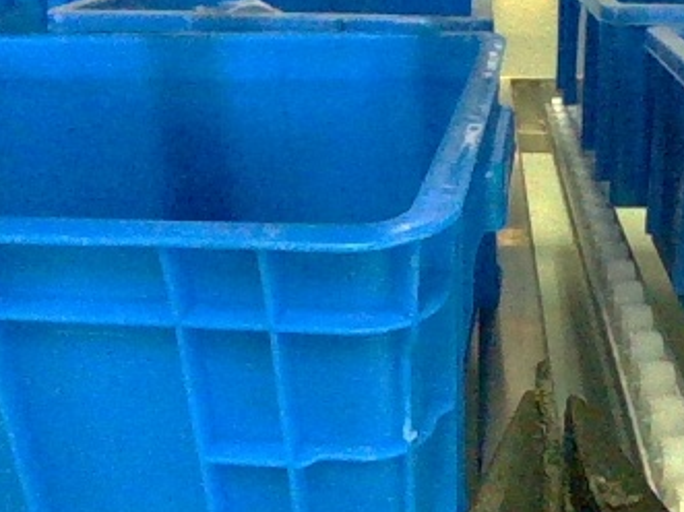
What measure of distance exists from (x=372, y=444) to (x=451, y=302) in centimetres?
5.0

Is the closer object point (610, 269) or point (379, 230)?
point (379, 230)

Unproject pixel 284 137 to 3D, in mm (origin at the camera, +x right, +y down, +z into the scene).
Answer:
(-38, -82, 579)

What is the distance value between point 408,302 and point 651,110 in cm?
48.0

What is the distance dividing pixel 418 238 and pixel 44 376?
4.97 inches

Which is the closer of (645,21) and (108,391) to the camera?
(108,391)

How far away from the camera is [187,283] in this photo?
242 mm

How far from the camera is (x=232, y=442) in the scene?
0.871ft

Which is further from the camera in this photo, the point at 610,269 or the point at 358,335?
the point at 610,269

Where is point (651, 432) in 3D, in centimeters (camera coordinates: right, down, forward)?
(16.8, 9.6, 43.4)

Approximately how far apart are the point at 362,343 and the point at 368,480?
5.1 cm

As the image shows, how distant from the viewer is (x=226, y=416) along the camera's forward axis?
26.1cm

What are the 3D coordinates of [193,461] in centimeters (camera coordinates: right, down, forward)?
(-4.5, 6.4, 27.1)

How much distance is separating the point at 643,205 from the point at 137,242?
54.3cm

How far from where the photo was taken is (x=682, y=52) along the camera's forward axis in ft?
1.674

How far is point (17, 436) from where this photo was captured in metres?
0.275

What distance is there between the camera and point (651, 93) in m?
0.628

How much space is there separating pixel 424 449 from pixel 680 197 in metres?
0.327

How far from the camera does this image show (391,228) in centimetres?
22.5

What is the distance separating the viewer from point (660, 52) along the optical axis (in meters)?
0.552

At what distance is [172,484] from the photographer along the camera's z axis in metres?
0.278
